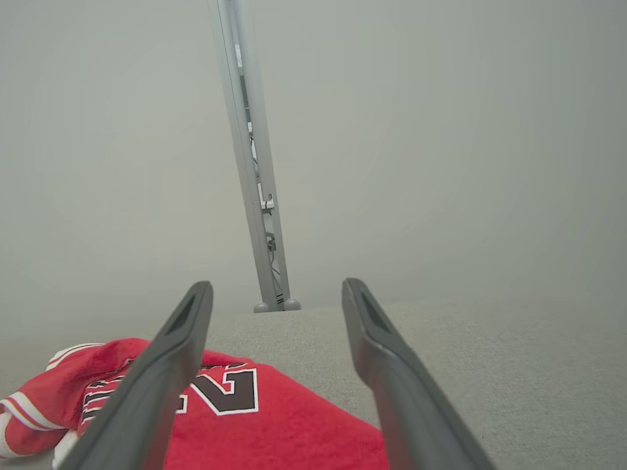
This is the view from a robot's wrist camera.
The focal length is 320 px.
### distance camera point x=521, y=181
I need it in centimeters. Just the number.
68.7

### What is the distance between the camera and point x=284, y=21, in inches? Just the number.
23.5

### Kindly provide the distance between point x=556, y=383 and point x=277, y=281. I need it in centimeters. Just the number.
54.5

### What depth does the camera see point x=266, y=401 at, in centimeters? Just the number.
24.2

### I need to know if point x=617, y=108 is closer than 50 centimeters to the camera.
no

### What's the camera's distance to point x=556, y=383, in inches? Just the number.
12.0

